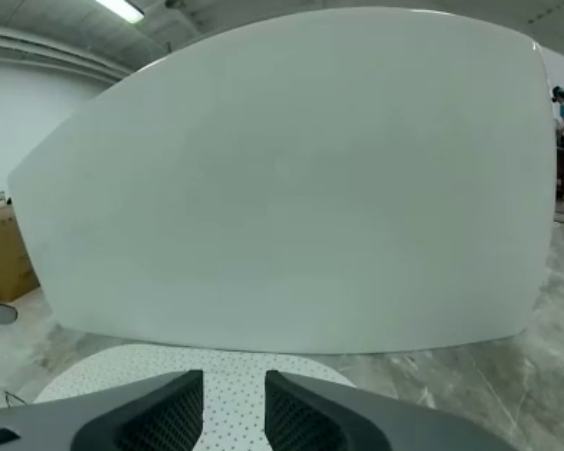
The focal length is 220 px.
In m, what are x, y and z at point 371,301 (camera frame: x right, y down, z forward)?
(0.156, 0.123, 0.350)

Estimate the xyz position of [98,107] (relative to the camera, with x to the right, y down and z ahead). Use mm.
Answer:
(-334, -247, 315)

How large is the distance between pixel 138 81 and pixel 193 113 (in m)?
0.130

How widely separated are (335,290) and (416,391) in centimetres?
22.6

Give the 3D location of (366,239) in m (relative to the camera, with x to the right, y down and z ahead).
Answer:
(0.128, 0.019, 0.331)

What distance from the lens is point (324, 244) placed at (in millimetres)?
338

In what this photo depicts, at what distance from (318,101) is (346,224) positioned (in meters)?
0.176

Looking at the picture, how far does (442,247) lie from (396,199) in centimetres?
11.1

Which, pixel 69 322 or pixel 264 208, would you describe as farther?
pixel 69 322

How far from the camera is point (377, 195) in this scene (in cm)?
31.5

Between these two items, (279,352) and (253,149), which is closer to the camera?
(253,149)

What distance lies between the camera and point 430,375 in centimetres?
30.4

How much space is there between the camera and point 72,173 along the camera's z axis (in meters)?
0.349

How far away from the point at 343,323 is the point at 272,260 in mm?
172

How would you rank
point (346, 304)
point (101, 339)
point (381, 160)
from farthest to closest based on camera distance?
1. point (101, 339)
2. point (346, 304)
3. point (381, 160)

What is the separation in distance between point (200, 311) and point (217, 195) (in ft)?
0.767

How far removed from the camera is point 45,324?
48.2cm

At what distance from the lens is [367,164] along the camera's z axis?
0.308m

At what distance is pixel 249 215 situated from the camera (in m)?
0.338

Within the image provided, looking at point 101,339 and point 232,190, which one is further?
point 101,339

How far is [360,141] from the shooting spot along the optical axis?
0.992 ft

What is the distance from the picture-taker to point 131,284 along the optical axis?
39.3cm

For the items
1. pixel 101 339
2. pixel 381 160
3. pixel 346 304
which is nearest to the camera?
pixel 381 160
